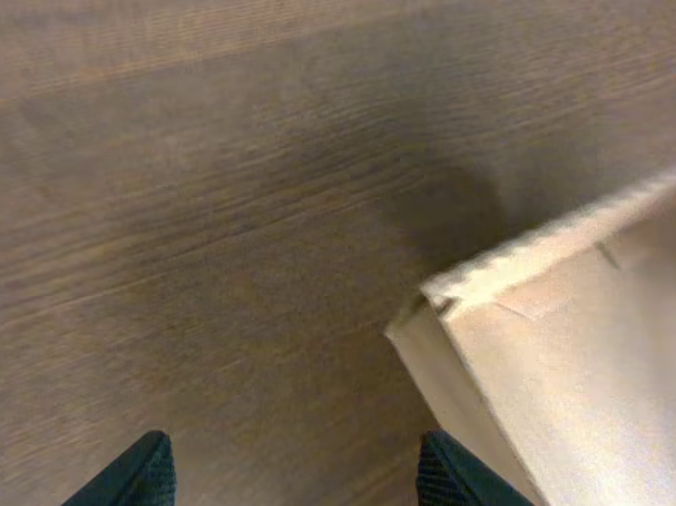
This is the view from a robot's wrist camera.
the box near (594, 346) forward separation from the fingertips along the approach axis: 9.6 cm
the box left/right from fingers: right by 11.8 cm
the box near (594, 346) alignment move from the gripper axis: right by 11.8 cm, down by 3.9 cm
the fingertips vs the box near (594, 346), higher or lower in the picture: lower
